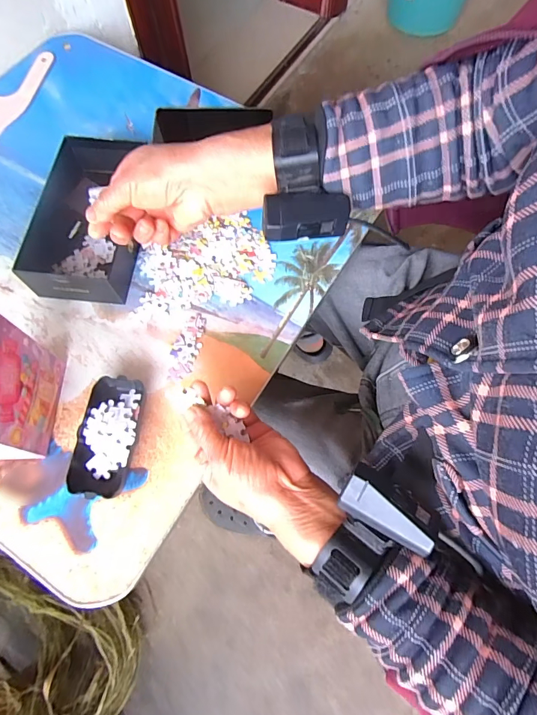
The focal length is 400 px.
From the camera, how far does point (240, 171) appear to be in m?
0.323

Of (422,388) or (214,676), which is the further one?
(214,676)

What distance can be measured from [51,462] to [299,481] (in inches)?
9.51

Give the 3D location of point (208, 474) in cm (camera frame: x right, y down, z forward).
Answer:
(-5.0, 9.8, 33.6)

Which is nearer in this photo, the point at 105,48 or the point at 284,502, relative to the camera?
the point at 284,502

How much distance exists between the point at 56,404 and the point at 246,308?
216mm

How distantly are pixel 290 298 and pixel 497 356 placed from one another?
0.835 ft

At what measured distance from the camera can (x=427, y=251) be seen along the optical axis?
48.7cm

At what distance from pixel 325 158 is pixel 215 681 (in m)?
0.858

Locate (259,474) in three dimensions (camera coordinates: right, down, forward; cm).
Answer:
(-0.7, 8.9, 30.5)

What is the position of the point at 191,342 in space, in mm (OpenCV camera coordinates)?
(-82, -16, 425)

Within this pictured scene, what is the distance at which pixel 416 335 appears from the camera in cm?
31.6

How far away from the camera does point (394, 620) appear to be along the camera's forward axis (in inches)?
10.39

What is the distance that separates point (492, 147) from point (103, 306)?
1.276 ft

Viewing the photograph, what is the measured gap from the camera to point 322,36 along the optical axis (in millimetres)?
1332

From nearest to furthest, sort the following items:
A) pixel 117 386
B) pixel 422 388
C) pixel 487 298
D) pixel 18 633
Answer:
pixel 487 298 → pixel 422 388 → pixel 117 386 → pixel 18 633

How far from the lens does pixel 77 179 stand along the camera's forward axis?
0.472 m

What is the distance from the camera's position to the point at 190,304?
44.5 centimetres

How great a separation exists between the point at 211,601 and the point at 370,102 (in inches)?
33.39

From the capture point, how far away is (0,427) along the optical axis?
31.8 centimetres

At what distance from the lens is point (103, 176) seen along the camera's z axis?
513 mm

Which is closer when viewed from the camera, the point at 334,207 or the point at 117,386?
the point at 334,207

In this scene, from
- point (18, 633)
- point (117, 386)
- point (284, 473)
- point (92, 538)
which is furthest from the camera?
point (18, 633)
